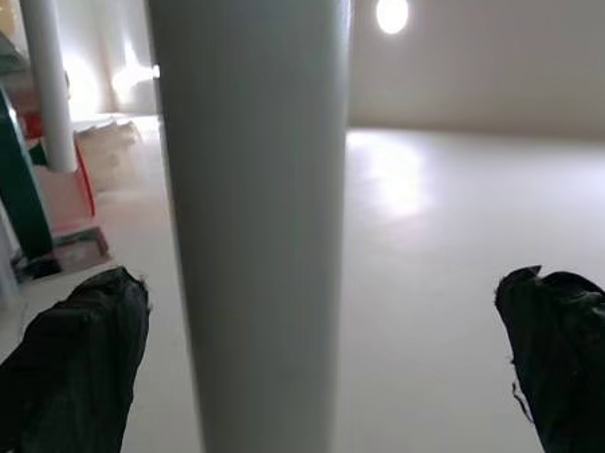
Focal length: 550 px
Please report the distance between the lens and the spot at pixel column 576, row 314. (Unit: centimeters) 7.9 cm
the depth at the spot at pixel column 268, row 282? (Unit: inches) 3.2 in
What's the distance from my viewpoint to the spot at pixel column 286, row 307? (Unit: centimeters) 8.5 cm
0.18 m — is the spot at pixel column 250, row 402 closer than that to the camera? yes
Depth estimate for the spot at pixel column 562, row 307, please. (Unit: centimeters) 8.2 cm
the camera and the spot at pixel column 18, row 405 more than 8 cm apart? no
